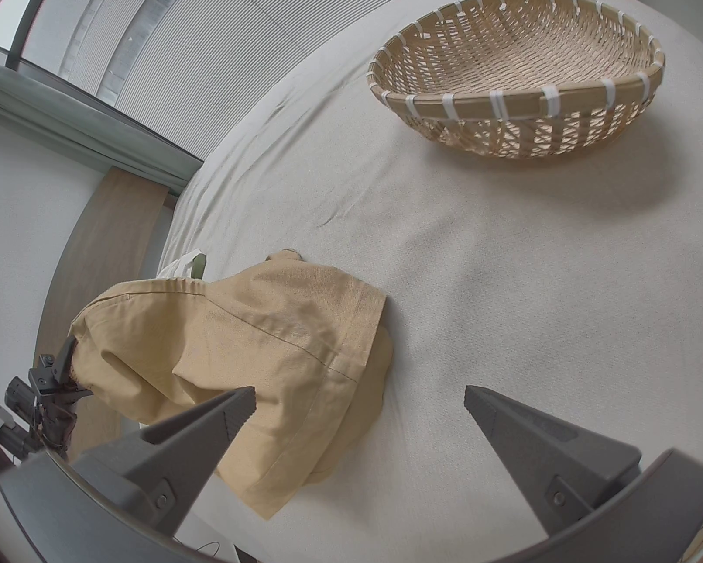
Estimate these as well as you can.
how far away is the spot at pixel (212,126) from the camera in this shot
No need to be exact. Write numbers in words.
Ninety-five centimetres.
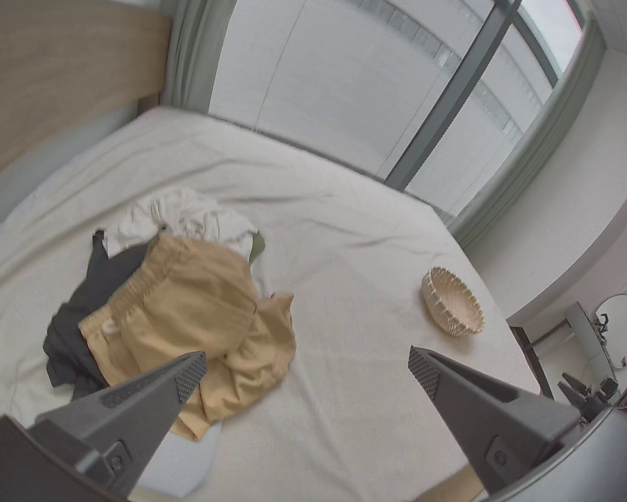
how far away is the spot at pixel (101,209) from the camera in this shot
No need to be exact. Write numbers in words.
Thirty-six centimetres.
